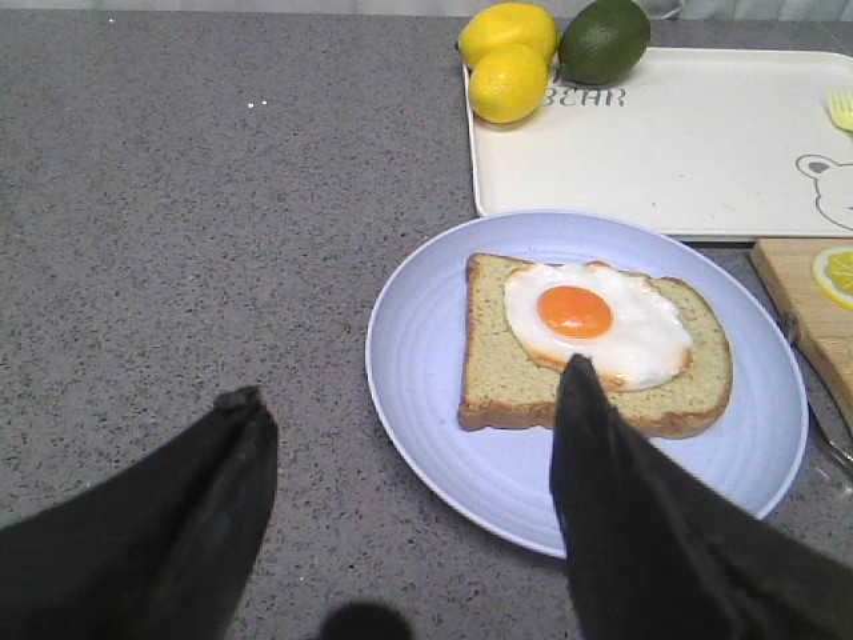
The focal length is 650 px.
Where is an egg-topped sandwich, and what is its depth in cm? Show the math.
Position in the image: (649, 334)
Edge pixels: (467, 340), (729, 355)
Span in pixels = √((729 − 467)² + (355 − 340)²) = 262 px
Physical span ≈ 14.1 cm
Depth = focal length × physical span / span in pixels = 650 × 14.1 / 262 = 35.0 cm
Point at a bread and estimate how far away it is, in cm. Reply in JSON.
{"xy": [508, 392], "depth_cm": 33.4}
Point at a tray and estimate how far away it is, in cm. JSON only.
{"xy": [715, 143], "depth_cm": 53.0}
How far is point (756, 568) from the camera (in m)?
0.068
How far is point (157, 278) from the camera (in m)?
0.417
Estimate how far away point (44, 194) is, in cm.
47.2
